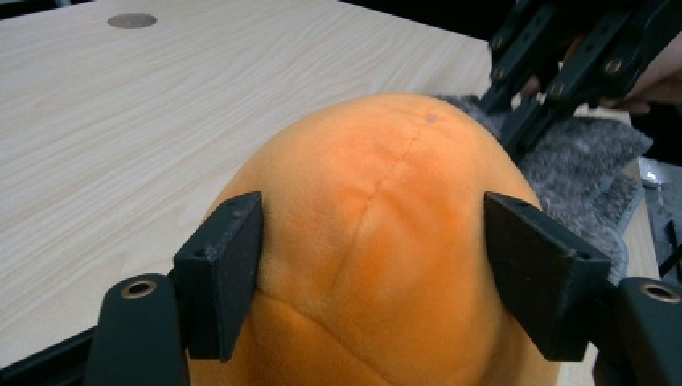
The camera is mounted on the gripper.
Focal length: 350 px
* **the spot at (417, 349) range from camera:** 3.0 in.
* **the spot at (160, 235) farther than the spot at (497, 362) by:** 4.1 in.
* **camera-to-spot at (348, 180) distance:** 3.4 in.
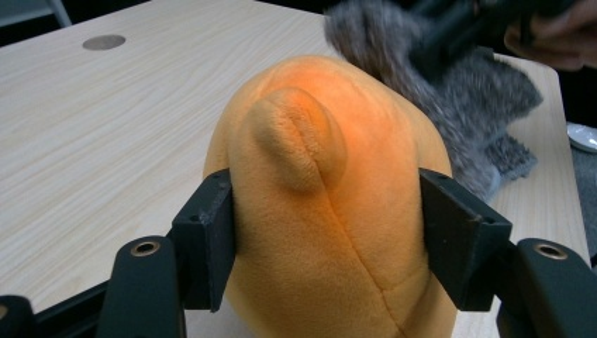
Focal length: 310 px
* **the spot at (454, 262) range from camera:** 2.9 in.
* **the spot at (52, 173) farther than the spot at (352, 290) by:** 5.7 in.
* **camera-to-spot at (42, 251) distance:** 7.0 in.
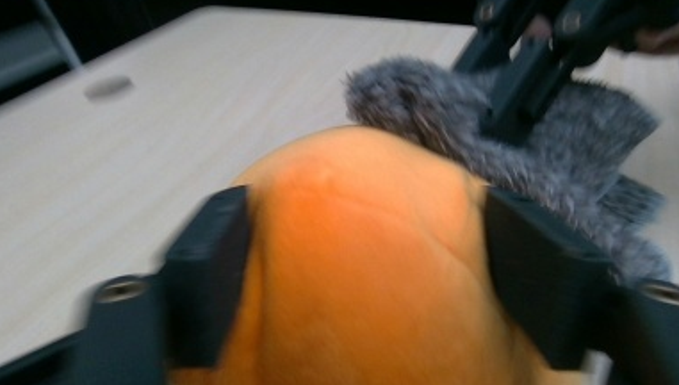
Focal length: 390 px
* **the spot at (24, 198) range from camera:** 11.1 in.
* **the spot at (0, 318) farther than the spot at (569, 148) by:** 2.6 in.
* **camera-to-spot at (644, 131) distance:** 5.9 in.
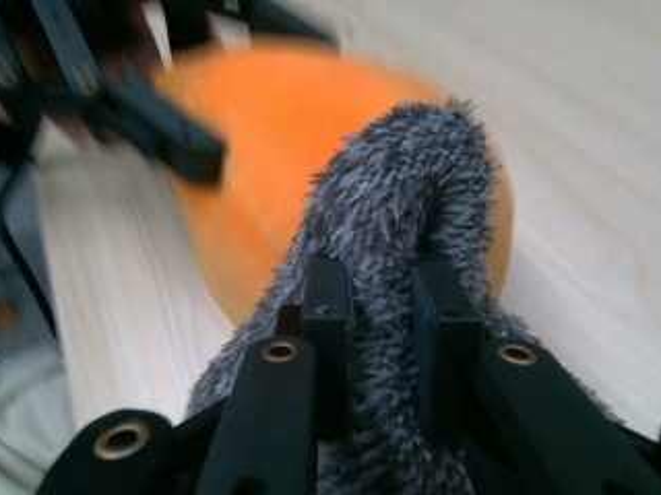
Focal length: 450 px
* **the spot at (585, 312) range from camera:** 7.5 in.
* **camera-to-spot at (164, 376) distance:** 8.0 in.
